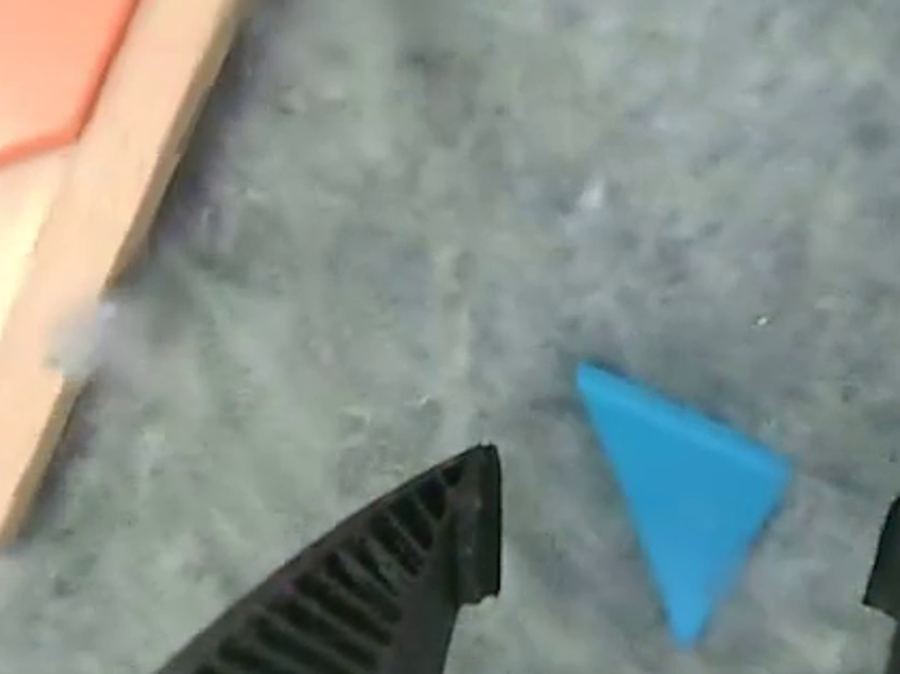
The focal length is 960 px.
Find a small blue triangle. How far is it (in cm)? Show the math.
Pixel: (687, 493)
Edges: (630, 507), (772, 453)
Size in pixels = √((772 - 630)² + (507 - 453)²) = 152 px
Actual size ≈ 2.2 cm
Distance from the camera = focal length × actual size / size in pixels = 960 × 2.2 / 152 = 13.9 cm
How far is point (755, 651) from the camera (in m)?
0.157
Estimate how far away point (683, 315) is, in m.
0.145
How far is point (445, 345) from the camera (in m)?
0.141
